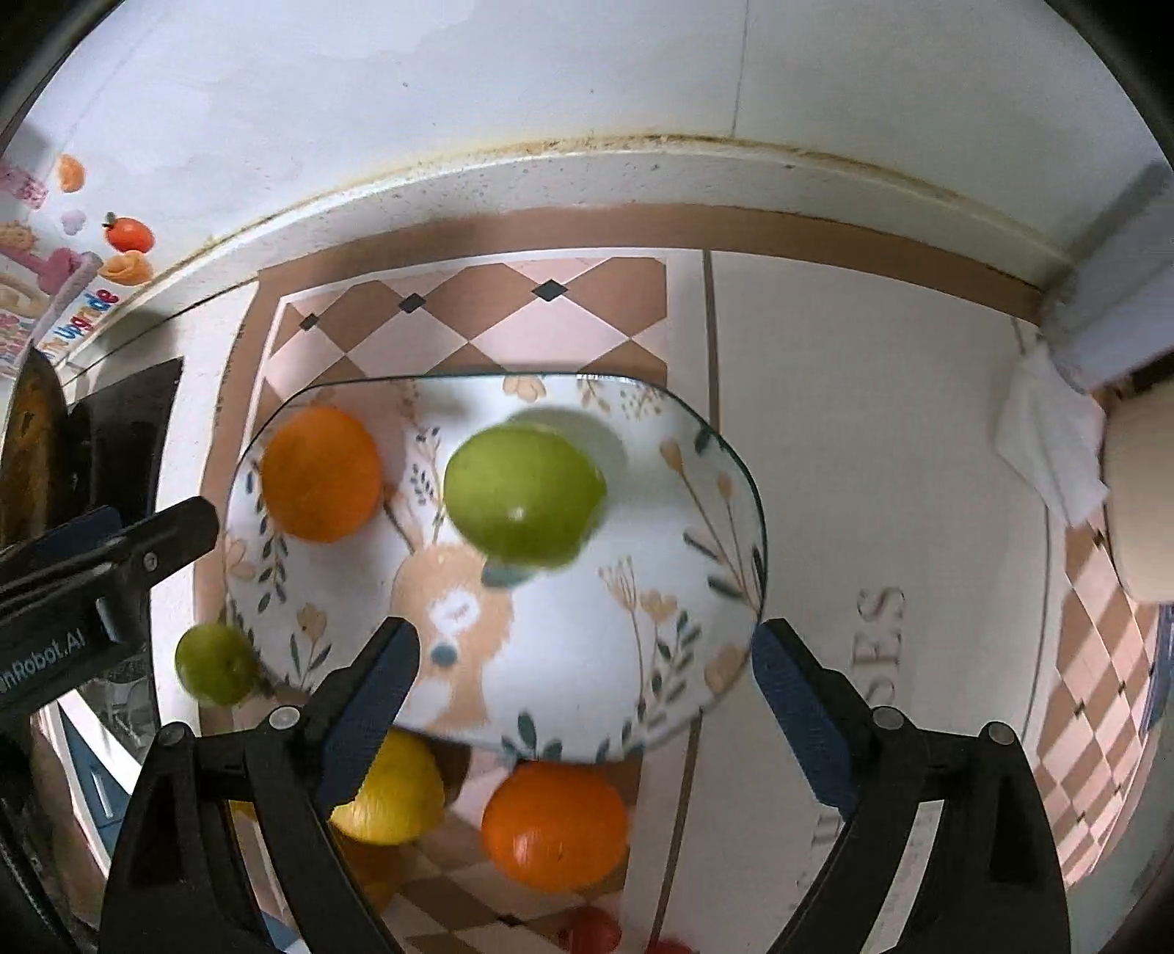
1. For the green fruit at column 523, row 494, is its width over 2 cm? Write 1 for yes and 0 for no.
1
2. What's the z-distance of the orange at column 556, row 823 from the camera in cm? Reply in plain English.
14.0 cm, roughly.
3. Using depth, how far is the green fruit at column 523, row 494 from the orange at column 556, row 823 in cm? Reply in plain English.
I'd say 12.5 cm.
4. what is distance between the plate at column 585, row 660 and the yellow lemon at column 397, row 803
Give it in cm. Reply in plain English.
Around 10.4 cm.
